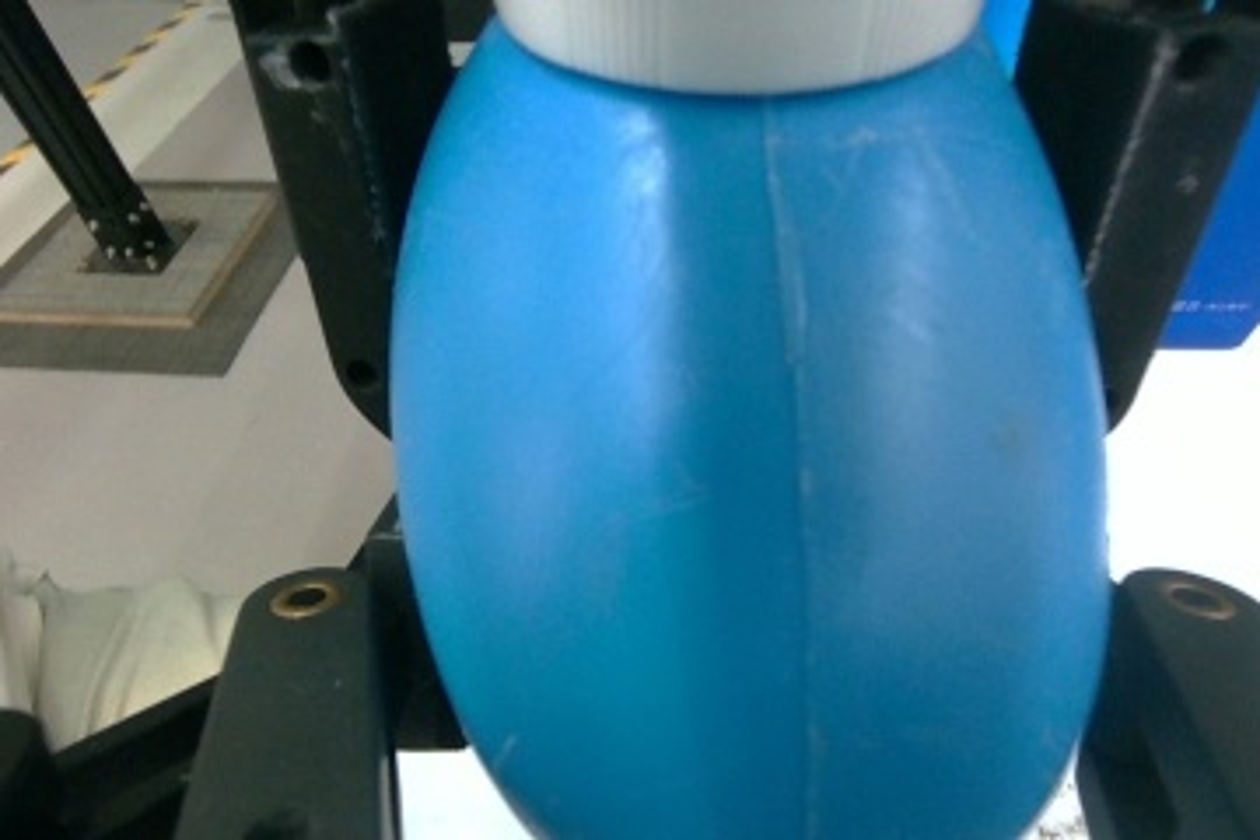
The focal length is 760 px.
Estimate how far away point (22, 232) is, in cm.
166.6
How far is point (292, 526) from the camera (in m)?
1.092
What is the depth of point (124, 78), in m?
2.093
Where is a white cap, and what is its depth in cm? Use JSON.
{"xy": [673, 43], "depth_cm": 5.1}
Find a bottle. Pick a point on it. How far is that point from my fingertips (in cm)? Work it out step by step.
Where the fingertips would meet: at (688, 477), depth ~ 11.2 cm
Bottle: at (750, 418), depth ~ 5.3 cm
Ahead = object depth - fingertip depth = 5.3 - 11.2 = -5.9 cm
Right of the fingertips ~ 0.0 cm
Down from the fingertips ~ -0.8 cm
Distance = sqrt(ahead**2 + right**2 + down**2) = sqrt((-5.9)**2 + 0.0**2 + (-0.8)**2) = 6.0 cm
